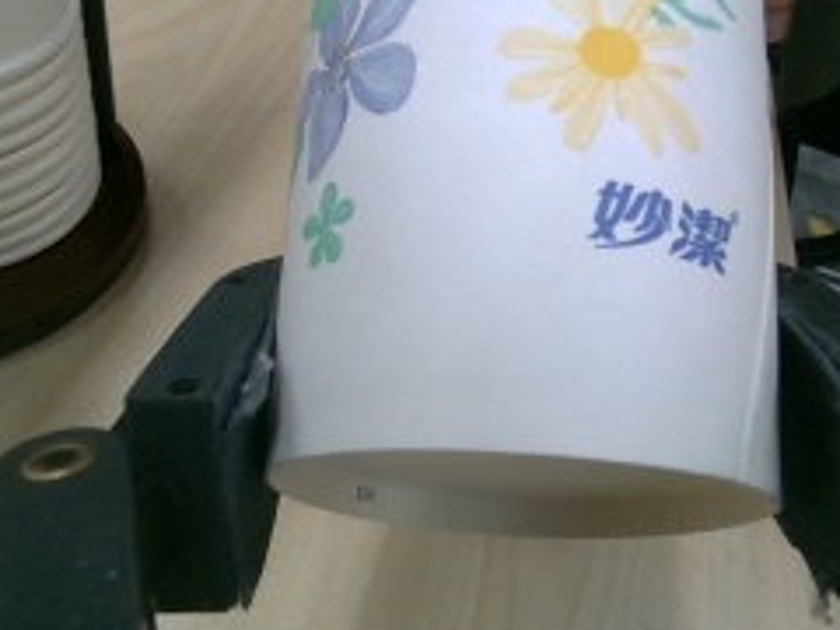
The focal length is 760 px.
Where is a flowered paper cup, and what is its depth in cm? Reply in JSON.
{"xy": [519, 173], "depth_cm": 6.2}
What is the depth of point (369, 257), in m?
0.066
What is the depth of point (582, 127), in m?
0.063
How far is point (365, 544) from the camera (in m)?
0.166
